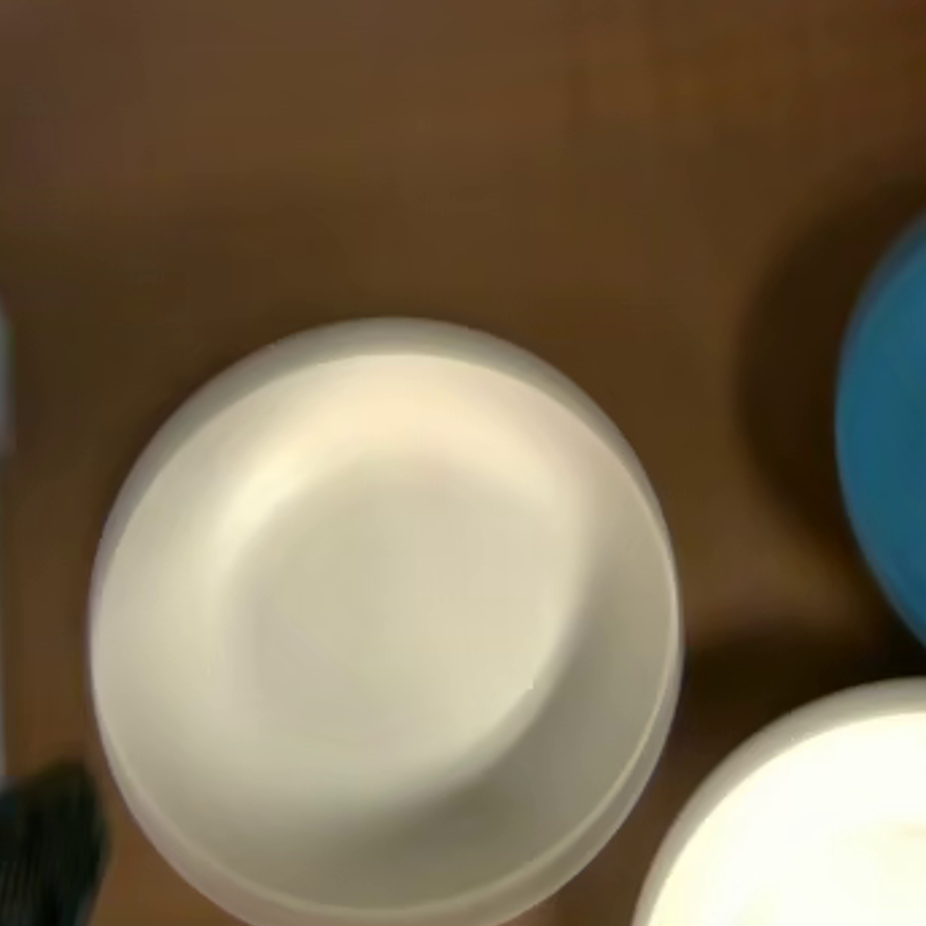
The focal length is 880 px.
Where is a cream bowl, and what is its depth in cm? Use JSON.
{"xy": [388, 625], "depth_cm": 34.5}
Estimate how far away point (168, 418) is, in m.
0.37
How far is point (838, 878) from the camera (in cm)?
31.6
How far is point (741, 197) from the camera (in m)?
0.38
